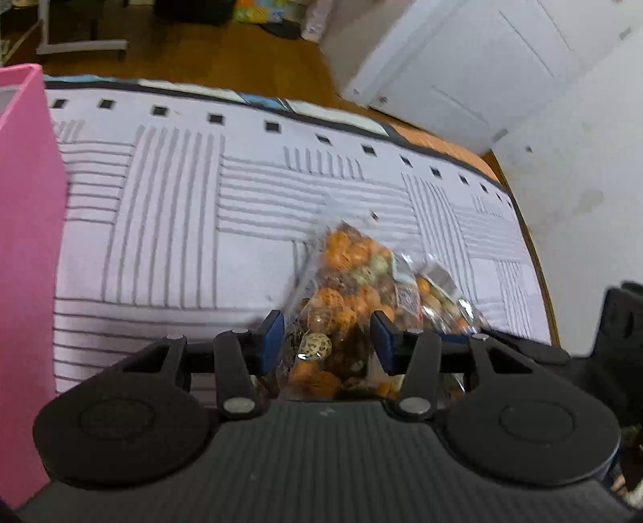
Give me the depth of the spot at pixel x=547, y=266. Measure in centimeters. Approximately 123.7cm.
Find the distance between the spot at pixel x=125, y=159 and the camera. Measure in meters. It's about 0.188m away.
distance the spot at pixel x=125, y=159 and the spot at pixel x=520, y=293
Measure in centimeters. Somewhere around 47.3cm.
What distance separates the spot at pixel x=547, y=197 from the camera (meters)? The depth is 1.228m.
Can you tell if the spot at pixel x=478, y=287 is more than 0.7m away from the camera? nope
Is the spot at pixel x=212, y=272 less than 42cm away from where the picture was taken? yep
